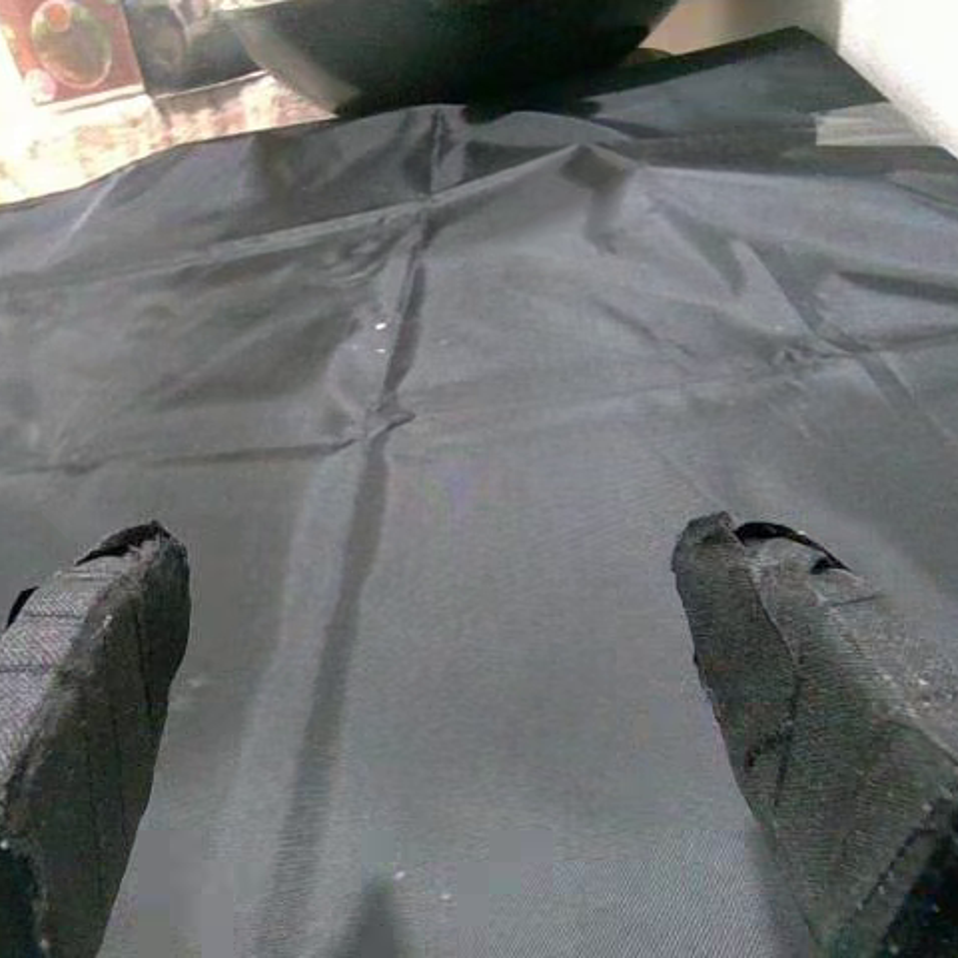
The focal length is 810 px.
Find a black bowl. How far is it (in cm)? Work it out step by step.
Position in the image: (342, 70)
Edge pixels: (252, 56), (623, 56)
Size in the image = 623 - 252 = 371 px
True size ≈ 24.6 cm
Distance = focal length × true size / size in the image = 810 × 24.6 / 371 = 53.7 cm
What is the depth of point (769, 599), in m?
0.081
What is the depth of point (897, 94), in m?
0.344
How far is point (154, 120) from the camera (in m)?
0.860
